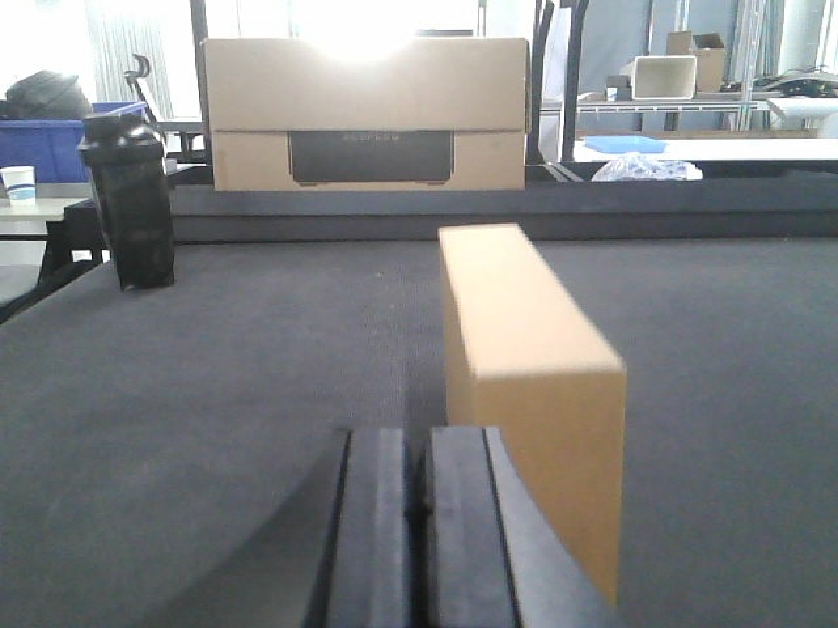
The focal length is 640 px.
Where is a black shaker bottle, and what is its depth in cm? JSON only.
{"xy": [131, 195], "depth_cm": 72.8}
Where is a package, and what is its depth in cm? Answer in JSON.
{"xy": [524, 326], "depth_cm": 26.4}
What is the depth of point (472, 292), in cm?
31.0
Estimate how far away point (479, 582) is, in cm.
7.9
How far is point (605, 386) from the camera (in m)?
0.23
